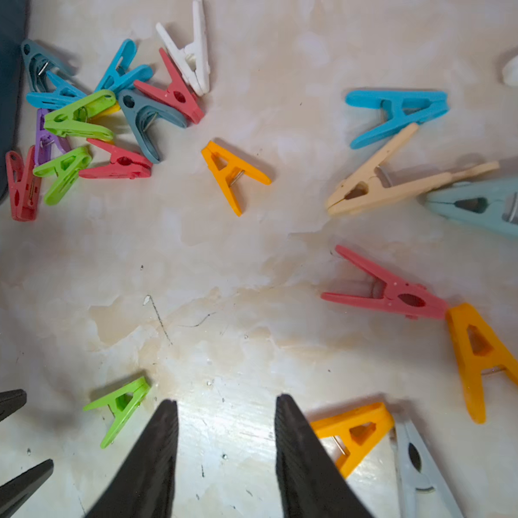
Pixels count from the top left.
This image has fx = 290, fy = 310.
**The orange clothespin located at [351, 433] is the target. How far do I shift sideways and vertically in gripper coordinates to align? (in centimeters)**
right: 6.5 cm and down: 6.3 cm

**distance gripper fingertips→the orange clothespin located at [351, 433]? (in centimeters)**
9.8 cm

